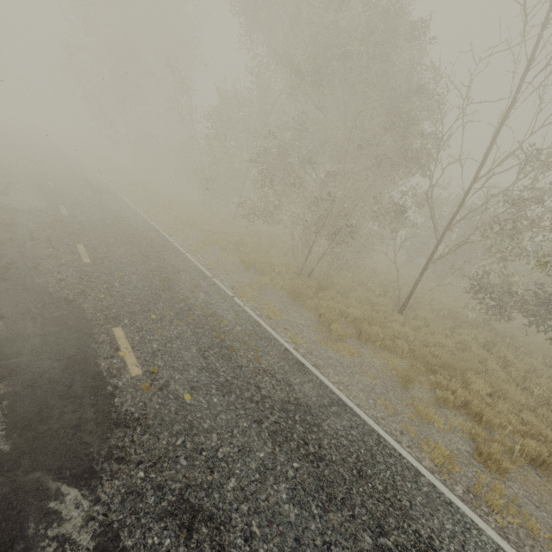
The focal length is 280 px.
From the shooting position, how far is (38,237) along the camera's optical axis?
8.75 meters

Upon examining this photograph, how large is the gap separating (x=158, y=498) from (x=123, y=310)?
14.0ft

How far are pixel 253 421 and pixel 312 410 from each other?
4.19 feet

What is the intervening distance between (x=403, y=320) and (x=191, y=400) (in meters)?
8.63

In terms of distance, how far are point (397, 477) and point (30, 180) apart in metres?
20.1

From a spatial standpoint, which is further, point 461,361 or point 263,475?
point 461,361

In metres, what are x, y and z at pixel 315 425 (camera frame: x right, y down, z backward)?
(0.71, 2.70, -4.97)

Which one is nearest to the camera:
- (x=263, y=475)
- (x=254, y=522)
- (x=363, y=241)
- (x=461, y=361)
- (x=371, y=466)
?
(x=254, y=522)

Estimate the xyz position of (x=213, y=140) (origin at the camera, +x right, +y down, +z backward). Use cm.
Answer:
(-422, -917, -1864)

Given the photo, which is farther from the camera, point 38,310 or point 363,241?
point 363,241

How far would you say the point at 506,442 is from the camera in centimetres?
611

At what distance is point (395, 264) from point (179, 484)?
11.3 m

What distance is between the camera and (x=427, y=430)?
5.99m

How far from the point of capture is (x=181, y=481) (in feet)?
11.4

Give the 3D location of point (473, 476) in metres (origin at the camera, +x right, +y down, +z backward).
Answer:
(3.73, 3.78, -5.20)

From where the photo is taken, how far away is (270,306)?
365 inches

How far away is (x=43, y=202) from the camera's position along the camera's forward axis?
12062 mm

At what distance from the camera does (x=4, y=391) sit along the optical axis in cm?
396

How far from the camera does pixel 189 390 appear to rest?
4.86 m

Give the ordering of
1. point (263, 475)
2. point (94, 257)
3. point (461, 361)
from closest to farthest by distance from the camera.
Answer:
1. point (263, 475)
2. point (94, 257)
3. point (461, 361)

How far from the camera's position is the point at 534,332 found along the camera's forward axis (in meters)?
15.0

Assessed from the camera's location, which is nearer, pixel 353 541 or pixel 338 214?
pixel 353 541
